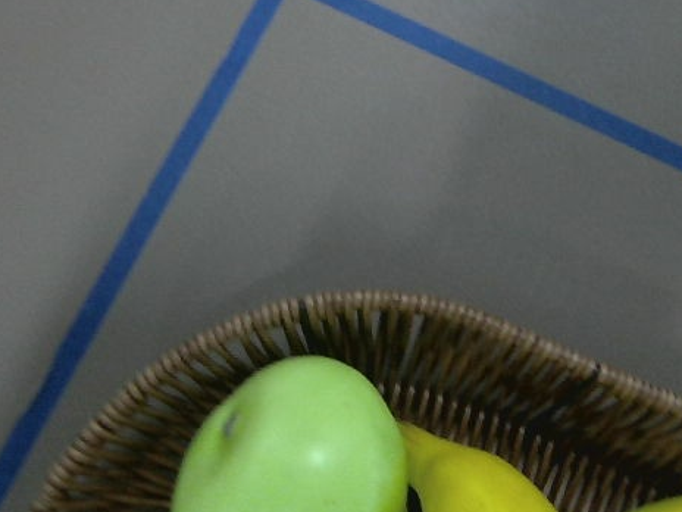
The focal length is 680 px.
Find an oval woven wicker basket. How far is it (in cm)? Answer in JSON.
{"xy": [607, 442], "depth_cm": 25.1}
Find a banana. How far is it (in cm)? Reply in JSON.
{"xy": [465, 484], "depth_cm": 19.1}
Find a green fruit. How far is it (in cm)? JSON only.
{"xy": [304, 445], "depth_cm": 19.9}
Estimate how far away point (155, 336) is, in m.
0.27
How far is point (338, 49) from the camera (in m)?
0.28
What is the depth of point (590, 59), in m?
0.29
